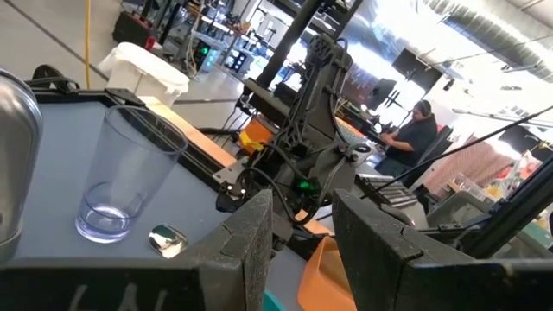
**Question:** the depth at the point at column 295, row 207?
**Answer:** 35.4 centimeters

**Question:** i need the depth for the point at column 172, row 198
**Answer:** 46.8 centimeters

**Question:** Out of the point at column 104, row 97 and the point at column 18, row 267, which is closer in?
**Answer:** the point at column 18, row 267

**Question:** Given the point at column 142, row 34 and the point at column 300, row 287, return the one closer to the camera.
**Answer:** the point at column 300, row 287

**Question:** If I'm looking through this camera, how far away is the point at column 96, row 132?
**Answer:** 49.0 centimeters

